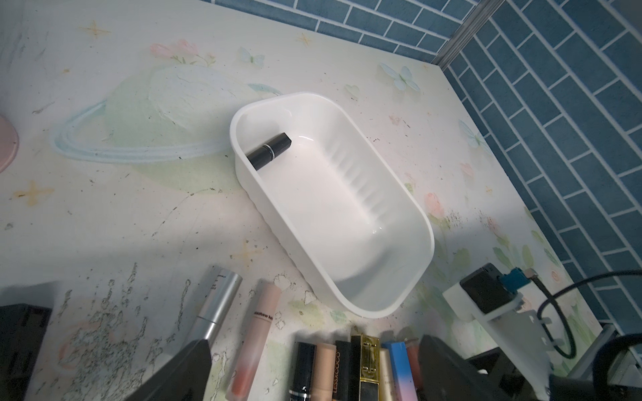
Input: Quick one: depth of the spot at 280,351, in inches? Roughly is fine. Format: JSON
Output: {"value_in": 9}
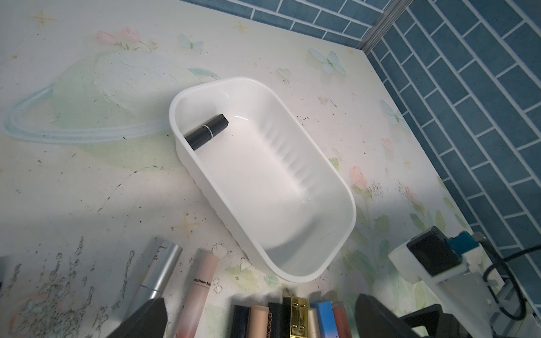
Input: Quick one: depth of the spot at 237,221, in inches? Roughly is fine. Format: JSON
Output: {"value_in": 8}
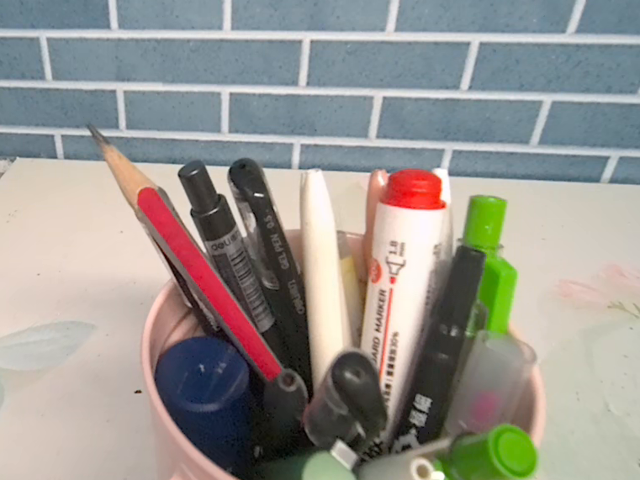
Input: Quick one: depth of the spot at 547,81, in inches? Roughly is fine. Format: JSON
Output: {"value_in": 19}
